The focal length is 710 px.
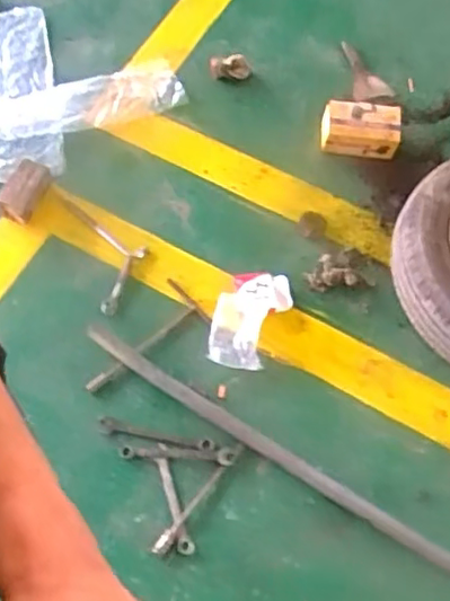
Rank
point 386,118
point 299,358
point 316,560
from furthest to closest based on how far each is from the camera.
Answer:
point 386,118 → point 299,358 → point 316,560

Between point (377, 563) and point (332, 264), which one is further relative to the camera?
point (332, 264)

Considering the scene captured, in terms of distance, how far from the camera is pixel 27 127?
5.261 feet

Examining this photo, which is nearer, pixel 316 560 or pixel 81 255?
pixel 316 560

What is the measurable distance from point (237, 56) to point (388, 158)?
0.445m

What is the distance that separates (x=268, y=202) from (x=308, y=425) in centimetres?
50.7

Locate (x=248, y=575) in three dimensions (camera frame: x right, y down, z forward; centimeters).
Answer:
(4.1, 48.6, 134.4)

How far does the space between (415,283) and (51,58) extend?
1.000 metres

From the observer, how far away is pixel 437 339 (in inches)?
58.80

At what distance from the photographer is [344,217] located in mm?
1622

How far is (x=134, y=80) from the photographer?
5.517 feet

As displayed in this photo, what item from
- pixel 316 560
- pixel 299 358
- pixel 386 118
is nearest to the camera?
pixel 316 560

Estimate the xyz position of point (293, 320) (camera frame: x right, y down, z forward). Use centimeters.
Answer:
(14.6, 4.1, 153.2)

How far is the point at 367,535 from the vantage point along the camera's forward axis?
1389mm

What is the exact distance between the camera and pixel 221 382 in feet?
4.772

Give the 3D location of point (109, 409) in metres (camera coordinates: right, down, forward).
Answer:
(-0.224, 0.210, 1.416)

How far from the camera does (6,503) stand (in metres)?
0.317

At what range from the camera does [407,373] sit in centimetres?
151.2

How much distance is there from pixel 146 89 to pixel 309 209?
0.493 meters

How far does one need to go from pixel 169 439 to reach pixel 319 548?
1.102ft

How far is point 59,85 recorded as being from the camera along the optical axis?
162.8 cm

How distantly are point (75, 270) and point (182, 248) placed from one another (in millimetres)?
239
